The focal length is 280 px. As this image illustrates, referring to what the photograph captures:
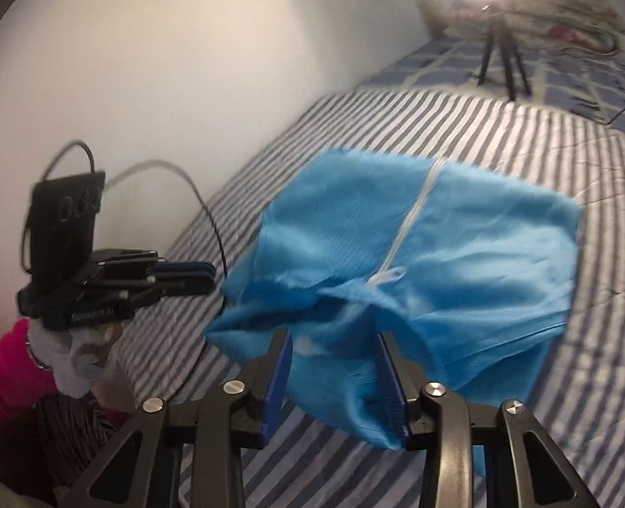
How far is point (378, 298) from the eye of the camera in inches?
7.24

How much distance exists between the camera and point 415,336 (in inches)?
6.41

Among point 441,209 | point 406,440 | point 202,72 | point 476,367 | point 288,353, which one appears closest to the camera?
point 406,440

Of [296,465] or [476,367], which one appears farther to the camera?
[296,465]

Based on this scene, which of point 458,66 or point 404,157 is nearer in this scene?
point 404,157

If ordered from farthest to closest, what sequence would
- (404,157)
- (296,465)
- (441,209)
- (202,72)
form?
1. (202,72)
2. (404,157)
3. (441,209)
4. (296,465)

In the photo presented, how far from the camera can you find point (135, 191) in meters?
0.415

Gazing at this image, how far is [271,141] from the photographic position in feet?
1.875

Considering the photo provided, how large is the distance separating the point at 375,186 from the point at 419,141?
6.41 inches

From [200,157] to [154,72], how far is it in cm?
19.9

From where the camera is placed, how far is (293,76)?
0.536 metres

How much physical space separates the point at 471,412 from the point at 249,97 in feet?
1.968

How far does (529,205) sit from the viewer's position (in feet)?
0.652

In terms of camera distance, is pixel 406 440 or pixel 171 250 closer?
pixel 406 440

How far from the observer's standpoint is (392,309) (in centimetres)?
17.4

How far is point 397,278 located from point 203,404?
0.173 m

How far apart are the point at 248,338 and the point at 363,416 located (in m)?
0.112

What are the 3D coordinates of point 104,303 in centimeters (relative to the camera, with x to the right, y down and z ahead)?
(-14.1, 3.1, 14.4)

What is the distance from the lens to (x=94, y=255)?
184mm

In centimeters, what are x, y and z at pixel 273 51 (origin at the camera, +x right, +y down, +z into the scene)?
(-9.0, -43.9, 47.5)

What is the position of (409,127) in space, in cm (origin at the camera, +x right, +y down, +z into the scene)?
(15.8, -21.2, 40.0)

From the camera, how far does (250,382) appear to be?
0.262 feet

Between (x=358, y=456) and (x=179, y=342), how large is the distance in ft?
0.873
